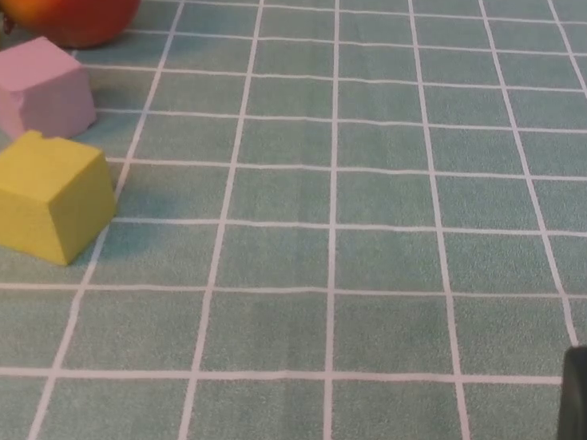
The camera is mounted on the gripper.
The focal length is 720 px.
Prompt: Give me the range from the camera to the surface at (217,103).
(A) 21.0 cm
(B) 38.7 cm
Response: (B) 38.7 cm

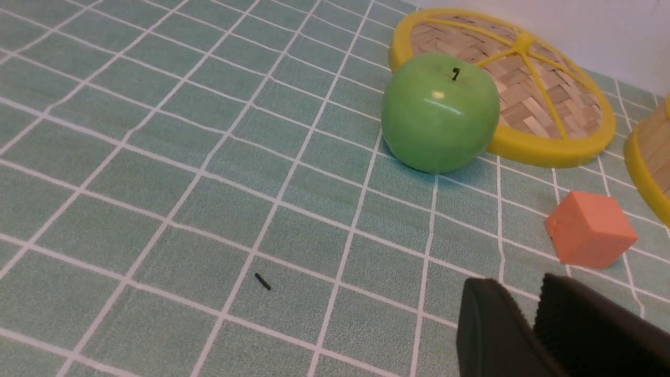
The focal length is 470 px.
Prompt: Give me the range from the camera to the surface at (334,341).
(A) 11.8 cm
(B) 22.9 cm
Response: (B) 22.9 cm

